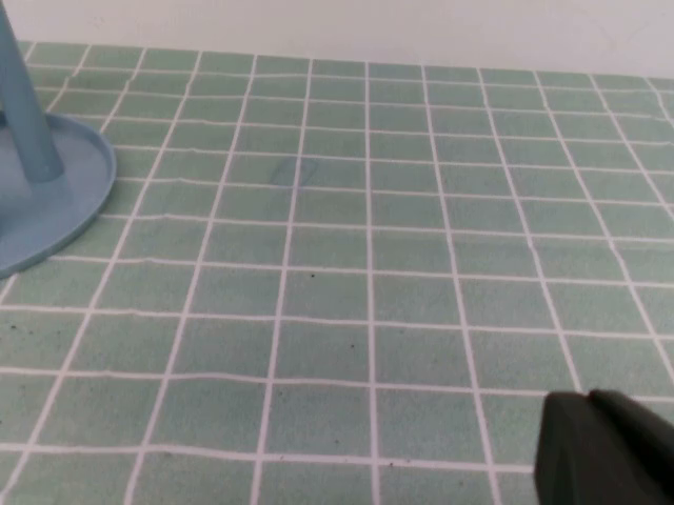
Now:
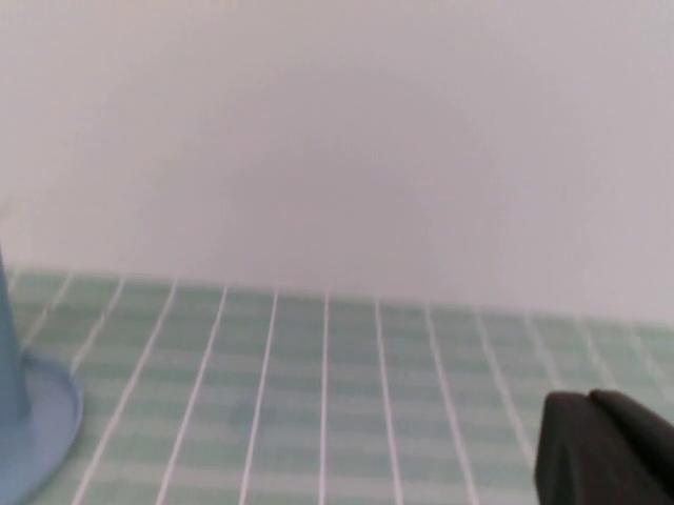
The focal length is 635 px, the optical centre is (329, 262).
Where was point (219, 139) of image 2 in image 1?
out of view
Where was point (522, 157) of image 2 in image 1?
out of view
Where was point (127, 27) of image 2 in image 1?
out of view
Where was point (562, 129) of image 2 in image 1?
out of view
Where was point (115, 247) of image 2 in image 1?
[132, 11]
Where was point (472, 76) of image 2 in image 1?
out of view
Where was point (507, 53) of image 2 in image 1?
out of view
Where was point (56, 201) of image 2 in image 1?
out of view
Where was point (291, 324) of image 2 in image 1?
[329, 85]
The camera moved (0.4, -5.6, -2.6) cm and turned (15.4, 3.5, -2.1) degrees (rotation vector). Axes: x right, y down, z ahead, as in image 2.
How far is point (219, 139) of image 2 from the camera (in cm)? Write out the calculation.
In image 1: out of view, so can't triangulate
Depth by eye: about 55.9 cm
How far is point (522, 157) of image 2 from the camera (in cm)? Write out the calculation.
In image 1: out of view, so can't triangulate
Depth by eye: about 56.4 cm
